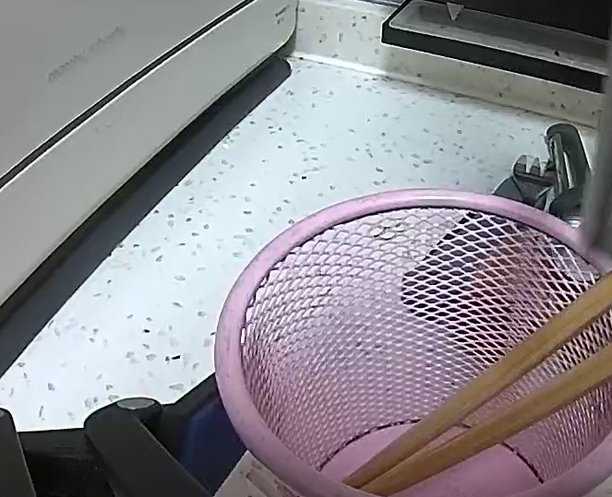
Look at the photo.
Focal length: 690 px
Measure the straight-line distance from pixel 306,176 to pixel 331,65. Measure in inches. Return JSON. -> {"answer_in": 4.8}
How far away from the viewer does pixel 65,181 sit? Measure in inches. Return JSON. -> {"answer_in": 10.3}
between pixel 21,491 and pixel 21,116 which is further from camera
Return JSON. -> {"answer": "pixel 21,116"}
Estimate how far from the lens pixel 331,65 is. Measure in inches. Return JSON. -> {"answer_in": 16.8}
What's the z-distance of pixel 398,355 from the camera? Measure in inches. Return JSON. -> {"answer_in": 6.6}
